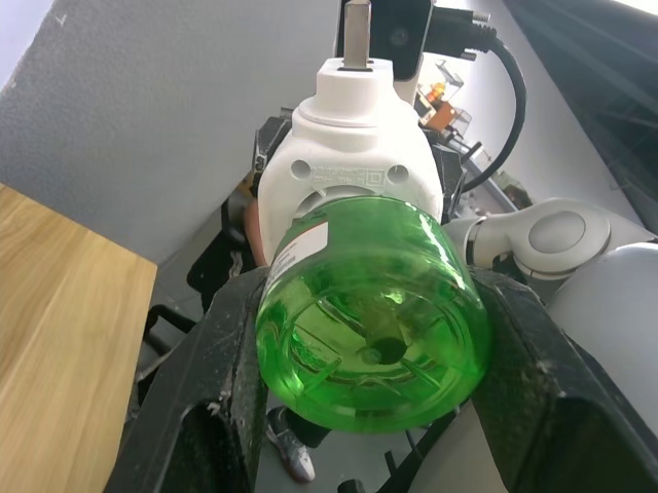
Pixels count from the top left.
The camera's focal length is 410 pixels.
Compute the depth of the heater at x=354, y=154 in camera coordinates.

10.8 cm.

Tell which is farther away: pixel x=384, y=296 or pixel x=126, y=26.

Pixel x=126, y=26.

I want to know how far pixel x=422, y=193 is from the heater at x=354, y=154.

2.1 cm.

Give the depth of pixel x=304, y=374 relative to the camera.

8.0 cm.

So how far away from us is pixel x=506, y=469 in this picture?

7.1 cm.

